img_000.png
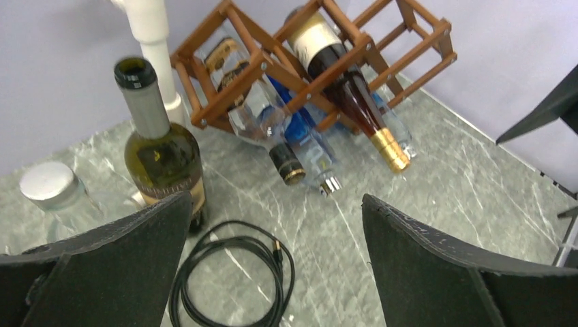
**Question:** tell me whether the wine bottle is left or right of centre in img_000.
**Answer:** left

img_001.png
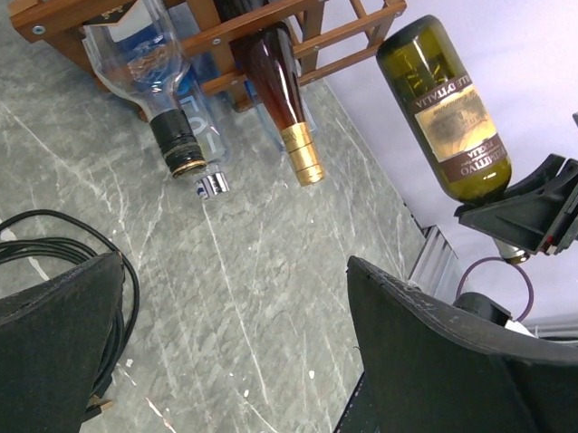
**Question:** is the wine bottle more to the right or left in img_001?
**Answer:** right

